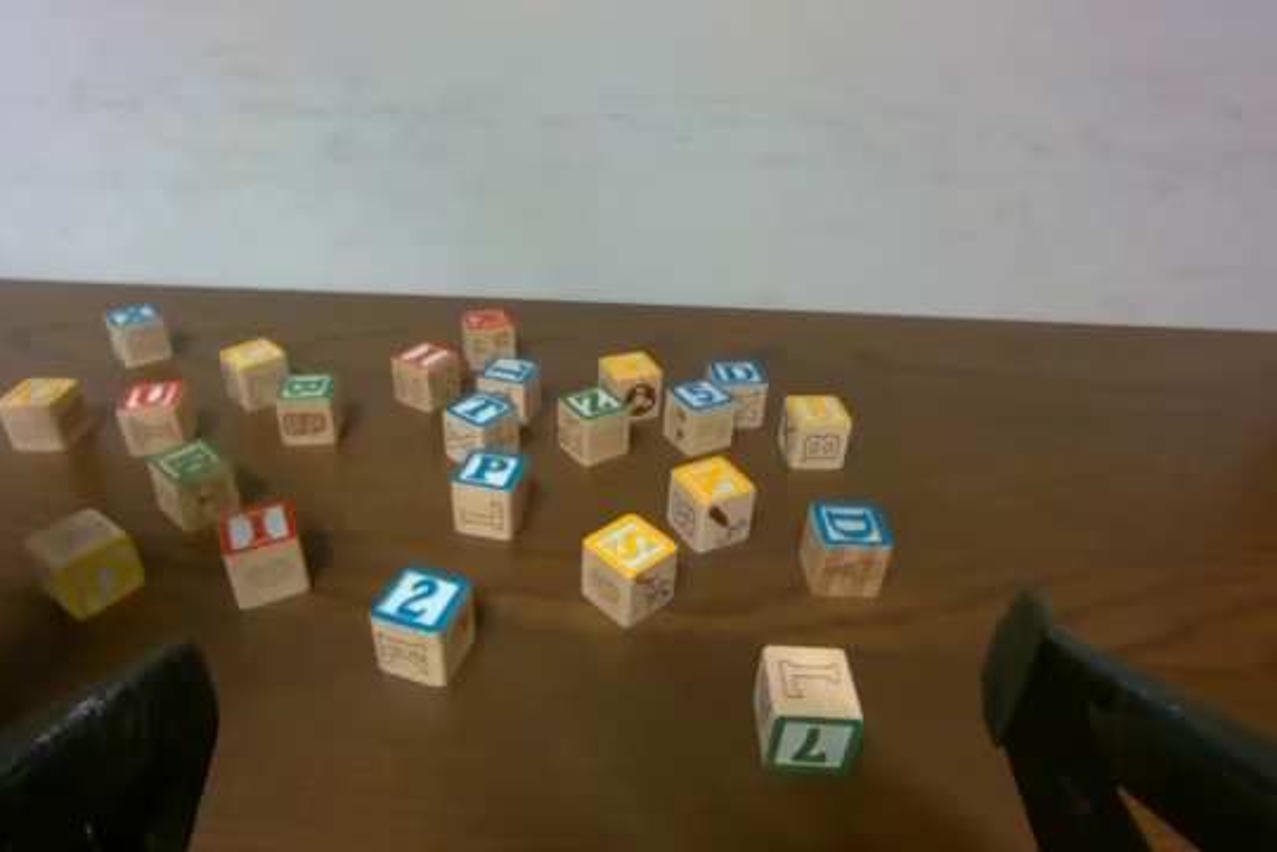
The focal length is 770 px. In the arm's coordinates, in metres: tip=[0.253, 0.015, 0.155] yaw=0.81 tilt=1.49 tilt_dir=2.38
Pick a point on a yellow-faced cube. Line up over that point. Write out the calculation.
Yellow-faced cube: pixel (710, 498)
Where the gripper would land: below the image
Gap right in the image ≈ 0.052 m
Gap up in the image ≈ 0.219 m
Image right, in the arm's axes = (cos(yaw), sin(yaw)) = (cos(0.81), sin(0.81)) = (0.689, 0.724)
Image up, in the arm's axes = (-sin(yaw), cos(yaw)) = (-0.724, 0.689)
Move = gap right * image right + gap up * image up = 0.052 * (0.689, 0.724) + 0.219 * (-0.724, 0.689) = (-0.123, 0.189) m
New position = tip + move = (0.253, 0.015) + (-0.123, 0.189) = (0.130, 0.204) m
Length of the move = sqrt((-0.123)^2 + 0.189^2) = 0.225 m
Lined up already (within 0.02 m)? 0.225 >= 0.02, so no
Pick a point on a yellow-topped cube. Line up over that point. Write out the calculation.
Yellow-topped cube: pixel (627, 552)
Where the gripper would land: below the image
Gap right in the image ≈ 0.014 m
Gap up in the image ≈ 0.181 m
Image right, in the arm's axes = (cos(yaw), sin(yaw)) = (cos(0.81), sin(0.81)) = (0.689, 0.724)
Image up, in the arm's axes = (-sin(yaw), cos(yaw)) = (-0.724, 0.689)
Move = gap right * image right + gap up * image up = 0.014 * (0.689, 0.724) + 0.181 * (-0.724, 0.689) = (-0.121, 0.135) m
New position = tip + move = (0.253, 0.015) + (-0.121, 0.135) = (0.132, 0.150) m
Length of the move = sqrt((-0.121)^2 + 0.135^2) = 0.181 m
Lined up already (within 0.02 m)? 0.181 >= 0.02, so no
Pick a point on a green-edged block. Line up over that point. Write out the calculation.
Green-edged block: pixel (817, 741)
Where the gripper would land: below the image
Gap right in the image ≈ 0.075 m
Gap up in the image ≈ 0.106 m
Image right, in the arm's axes = (cos(yaw), sin(yaw)) = (cos(0.81), sin(0.81)) = (0.689, 0.724)
Image up, in the arm's axes = (-sin(yaw), cos(yaw)) = (-0.724, 0.689)
Move = gap right * image right + gap up * image up = 0.075 * (0.689, 0.724) + 0.106 * (-0.724, 0.689) = (-0.025, 0.127) m
New position = tip + move = (0.253, 0.015) + (-0.025, 0.127) = (0.228, 0.142) m
Length of the move = sqrt((-0.025)^2 + 0.127^2) = 0.129 m
Lined up already (within 0.02 m)? 0.129 >= 0.02, so no
